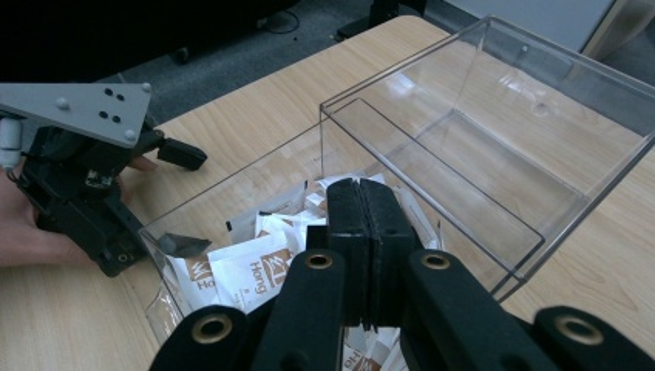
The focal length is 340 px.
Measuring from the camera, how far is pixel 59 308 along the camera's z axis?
25.5 cm

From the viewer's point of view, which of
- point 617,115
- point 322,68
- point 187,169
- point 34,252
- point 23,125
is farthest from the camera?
point 322,68

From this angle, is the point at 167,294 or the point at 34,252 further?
the point at 34,252

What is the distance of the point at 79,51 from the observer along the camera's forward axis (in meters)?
1.120

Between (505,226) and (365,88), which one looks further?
(365,88)

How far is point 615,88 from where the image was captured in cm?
24.2

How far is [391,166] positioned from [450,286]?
0.133 metres

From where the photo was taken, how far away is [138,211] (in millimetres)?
305

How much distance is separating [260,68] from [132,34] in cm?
46.7

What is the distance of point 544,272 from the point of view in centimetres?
26.7

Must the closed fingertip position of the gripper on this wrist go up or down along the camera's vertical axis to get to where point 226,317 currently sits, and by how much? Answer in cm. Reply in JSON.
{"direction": "down", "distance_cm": 1.7}

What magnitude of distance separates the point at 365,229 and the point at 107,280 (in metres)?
0.269

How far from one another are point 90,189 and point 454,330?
24.1cm

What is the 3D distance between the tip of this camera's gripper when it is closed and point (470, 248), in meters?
0.093

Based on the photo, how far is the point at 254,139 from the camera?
1.165 feet

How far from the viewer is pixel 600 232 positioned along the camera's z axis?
0.286 metres

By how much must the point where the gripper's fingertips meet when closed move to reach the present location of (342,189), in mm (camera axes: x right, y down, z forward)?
(-4, -5, -3)

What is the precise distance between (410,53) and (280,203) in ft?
1.008

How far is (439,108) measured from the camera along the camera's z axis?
1.167 feet

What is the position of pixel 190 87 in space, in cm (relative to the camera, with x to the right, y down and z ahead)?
(-53.4, -38.4, 131.4)

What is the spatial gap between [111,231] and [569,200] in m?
0.370

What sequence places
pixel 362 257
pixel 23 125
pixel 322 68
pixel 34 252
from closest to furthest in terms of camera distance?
pixel 362 257 < pixel 23 125 < pixel 34 252 < pixel 322 68

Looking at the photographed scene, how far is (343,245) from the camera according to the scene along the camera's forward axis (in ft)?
0.261

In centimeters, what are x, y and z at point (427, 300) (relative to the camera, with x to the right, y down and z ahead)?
(1.8, 2.1, 6.2)

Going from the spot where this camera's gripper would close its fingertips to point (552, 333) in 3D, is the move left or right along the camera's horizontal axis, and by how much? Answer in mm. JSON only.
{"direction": "right", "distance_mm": 28}

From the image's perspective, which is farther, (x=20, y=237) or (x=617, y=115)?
(x=617, y=115)

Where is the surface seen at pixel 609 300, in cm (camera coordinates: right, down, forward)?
(21.4, 8.8, 25.3)
